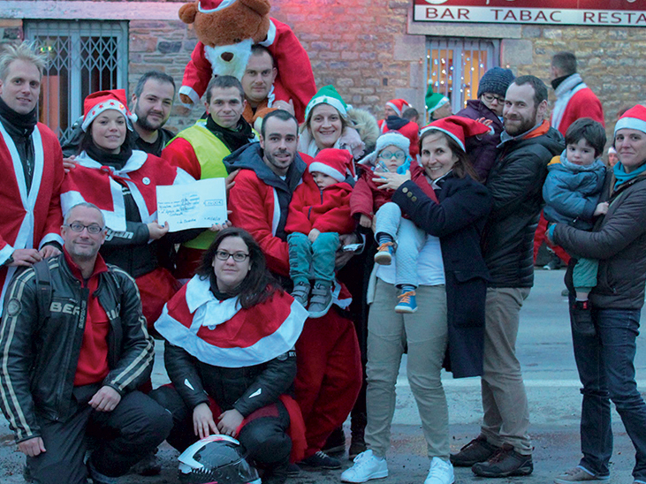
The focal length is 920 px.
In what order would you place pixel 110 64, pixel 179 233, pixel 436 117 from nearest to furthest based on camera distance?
1. pixel 179 233
2. pixel 436 117
3. pixel 110 64

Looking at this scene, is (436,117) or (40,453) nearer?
(40,453)

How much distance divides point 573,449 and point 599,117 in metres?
4.65

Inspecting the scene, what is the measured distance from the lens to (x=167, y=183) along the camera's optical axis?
456 centimetres

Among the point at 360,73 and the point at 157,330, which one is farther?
the point at 360,73

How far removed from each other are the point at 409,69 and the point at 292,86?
33.2 feet

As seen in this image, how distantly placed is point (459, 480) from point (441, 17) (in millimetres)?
12010

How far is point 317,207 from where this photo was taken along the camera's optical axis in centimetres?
438

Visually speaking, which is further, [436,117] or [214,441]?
[436,117]

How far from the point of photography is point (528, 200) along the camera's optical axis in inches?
173

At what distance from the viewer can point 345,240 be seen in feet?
14.6

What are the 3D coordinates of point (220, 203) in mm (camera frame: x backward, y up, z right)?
(-4397, 183, -489)

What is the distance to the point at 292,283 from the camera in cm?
452

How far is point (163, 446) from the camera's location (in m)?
4.94

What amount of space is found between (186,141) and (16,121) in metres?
0.90

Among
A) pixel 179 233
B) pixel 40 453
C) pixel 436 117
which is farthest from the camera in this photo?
pixel 436 117

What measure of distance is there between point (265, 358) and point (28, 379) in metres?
1.04

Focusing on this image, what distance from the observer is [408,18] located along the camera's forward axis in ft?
49.7

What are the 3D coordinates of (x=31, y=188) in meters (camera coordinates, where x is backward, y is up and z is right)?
(-4.13, 0.24, -1.31)

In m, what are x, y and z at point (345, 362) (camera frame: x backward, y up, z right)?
(-4.61, -0.60, 0.11)

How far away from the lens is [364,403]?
4876 millimetres

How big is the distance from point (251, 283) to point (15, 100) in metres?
1.34

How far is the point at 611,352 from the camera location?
4.14m
